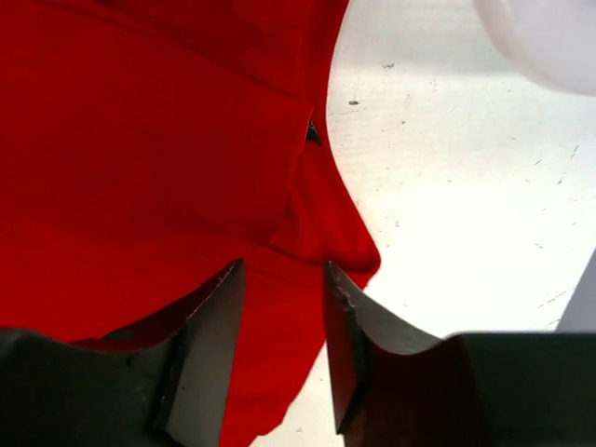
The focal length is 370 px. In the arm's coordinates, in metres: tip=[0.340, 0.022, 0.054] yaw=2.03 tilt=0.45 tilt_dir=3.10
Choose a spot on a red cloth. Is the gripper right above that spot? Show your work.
Red cloth: pixel (158, 163)
Going straight down, the gripper lands at: (268, 224)
Offset right in the image ≈ -0.047 m
Offset up in the image ≈ 0.036 m
Image right, in the arm's axes = (cos(yaw), sin(yaw)) = (cos(2.03), sin(2.03)) = (-0.443, 0.896)
Image up, in the arm's axes = (-sin(yaw), cos(yaw)) = (-0.896, -0.443)
Move = offset right * image right + offset up * image up = -0.047 * (-0.443, 0.896) + 0.036 * (-0.896, -0.443) = (-0.011, -0.058) m
New position = tip + move = (0.340, 0.022) + (-0.011, -0.058) = (0.329, -0.036) m
Distance to move = sqrt((-0.011)^2 + (-0.058)^2) = 0.059 m
Lined up (within 0.02 m)? 0.059 >= 0.02, so no
